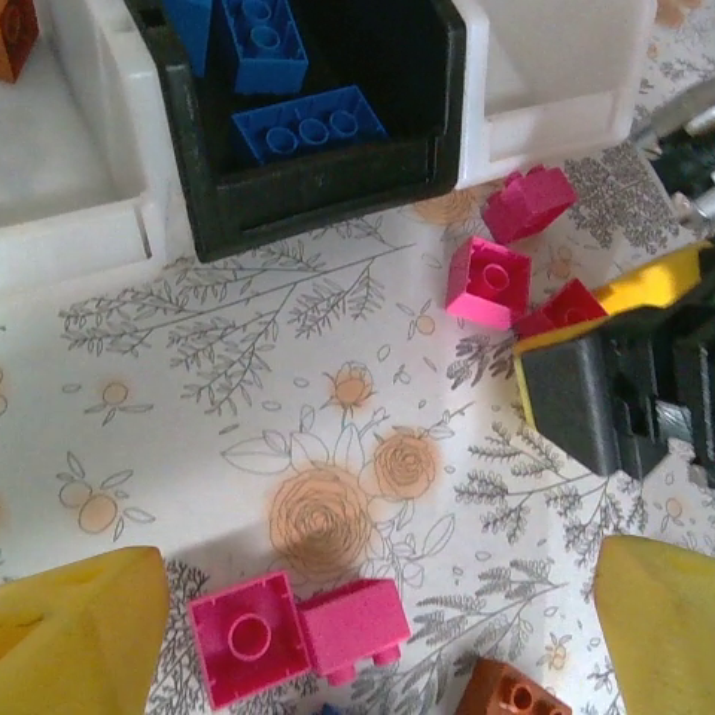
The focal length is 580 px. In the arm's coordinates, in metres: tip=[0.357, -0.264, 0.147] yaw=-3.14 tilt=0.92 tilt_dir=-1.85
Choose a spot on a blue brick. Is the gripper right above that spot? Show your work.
Blue brick: pixel (256, 33)
Going straight down, the gripper lands at: (268, 592)
Error right in the picture ≈ -0.022 m
Error up in the picture ≈ 0.230 m
Picture right, in the arm's axes = (cos(yaw), sin(yaw)) = (cos(-3.14), sin(-3.14)) = (-1.000, -0.002)
Picture up, in the arm's axes = (-sin(yaw), cos(yaw)) = (0.002, -1.000)
Move = error right · picture right + error up · picture up = -0.022 · (-1.000, -0.002) + 0.230 · (0.002, -1.000) = (0.022, -0.230) m
Target = tip + move = (0.357, -0.264) + (0.022, -0.230) = (0.379, -0.494) m
Distance to move = √(0.022² + (-0.230)²) = 0.231 m
Lined up (within 0.02 m)? 0.231 ≥ 0.02, so no
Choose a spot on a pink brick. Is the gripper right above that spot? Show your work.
Pink brick: pixel (356, 621)
Going straight down, the gripper lands at: (268, 592)
Error right in the picture ≈ 0.027 m
Error up in the picture ≈ -0.009 m
Picture right, in the arm's axes = (cos(yaw), sin(yaw)) = (cos(-3.14), sin(-3.14)) = (-1.000, -0.002)
Picture up, in the arm's axes = (-sin(yaw), cos(yaw)) = (0.002, -1.000)
Move = error right · picture right + error up · picture up = 0.027 · (-1.000, -0.002) + (-0.009) · (0.002, -1.000) = (-0.027, 0.009) m
Target = tip + move = (0.357, -0.264) + (-0.027, 0.009) = (0.330, -0.255) m
Distance to move = √((-0.027)² + 0.009²) = 0.028 m
Lined up (within 0.02 m)? 0.028 ≥ 0.02, so no
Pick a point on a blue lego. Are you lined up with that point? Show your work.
Blue lego: pixel (337, 118)
Going straight down, the gripper lands at: (268, 592)
Error right in the picture ≈ 0.017 m
Error up in the picture ≈ 0.196 m
Picture right, in the arm's axes = (cos(yaw), sin(yaw)) = (cos(-3.14), sin(-3.14)) = (-1.000, -0.002)
Picture up, in the arm's axes = (-sin(yaw), cos(yaw)) = (0.002, -1.000)
Move = error right · picture right + error up · picture up = 0.017 · (-1.000, -0.002) + 0.196 · (0.002, -1.000) = (-0.017, -0.196) m
Target = tip + move = (0.357, -0.264) + (-0.017, -0.196) = (0.340, -0.460) m
Distance to move = √((-0.017)² + (-0.196)²) = 0.197 m
Lined up (within 0.02 m)? 0.197 ≥ 0.02, so no
